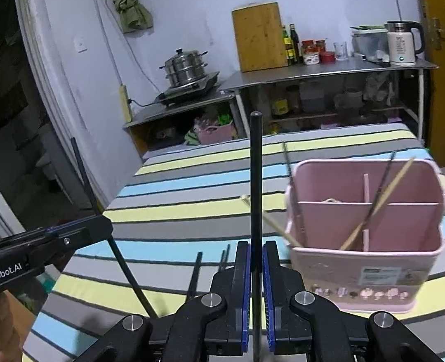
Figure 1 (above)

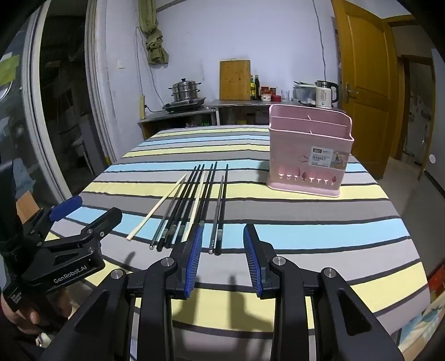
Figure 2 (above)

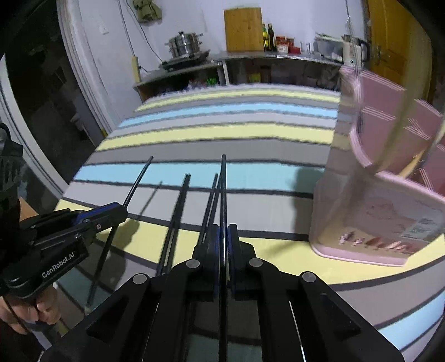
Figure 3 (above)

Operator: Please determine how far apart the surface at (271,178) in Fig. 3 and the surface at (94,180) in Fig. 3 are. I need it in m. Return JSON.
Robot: {"answer_m": 0.329}
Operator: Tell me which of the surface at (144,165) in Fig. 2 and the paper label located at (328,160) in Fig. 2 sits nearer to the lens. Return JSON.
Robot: {"answer": "paper label located at (328,160) in Fig. 2"}
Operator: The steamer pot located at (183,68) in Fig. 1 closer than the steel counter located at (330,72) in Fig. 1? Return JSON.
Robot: {"answer": false}
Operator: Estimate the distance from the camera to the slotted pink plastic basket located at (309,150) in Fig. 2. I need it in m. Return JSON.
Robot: {"answer_m": 0.244}
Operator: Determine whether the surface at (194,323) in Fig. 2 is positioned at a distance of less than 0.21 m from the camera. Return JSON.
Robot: {"answer": true}
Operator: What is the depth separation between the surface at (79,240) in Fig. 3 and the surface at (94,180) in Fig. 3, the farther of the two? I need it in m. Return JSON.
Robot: {"answer_m": 0.191}
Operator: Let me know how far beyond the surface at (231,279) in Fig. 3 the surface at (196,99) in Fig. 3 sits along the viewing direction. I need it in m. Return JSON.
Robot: {"answer_m": 0.359}
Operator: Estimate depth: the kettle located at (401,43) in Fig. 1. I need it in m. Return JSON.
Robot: {"answer_m": 0.877}
